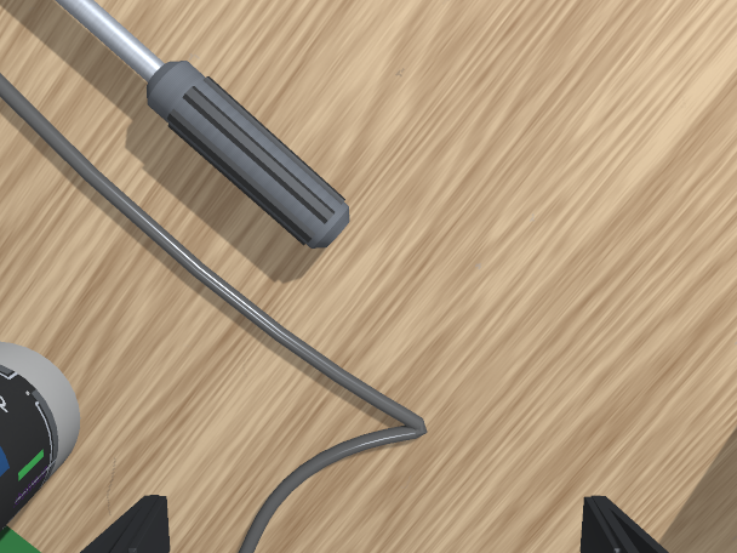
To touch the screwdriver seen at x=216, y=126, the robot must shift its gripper 4.2 cm to the left, 9.7 cm up and 3.0 cm forward.
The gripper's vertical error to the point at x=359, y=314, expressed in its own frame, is 4.0 cm up.
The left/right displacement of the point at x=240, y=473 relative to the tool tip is 4.4 cm to the left.
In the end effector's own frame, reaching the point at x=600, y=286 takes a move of 6.9 cm to the right, 4.9 cm up and 4.8 cm forward.
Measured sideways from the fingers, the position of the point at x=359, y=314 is 0.5 cm to the left.
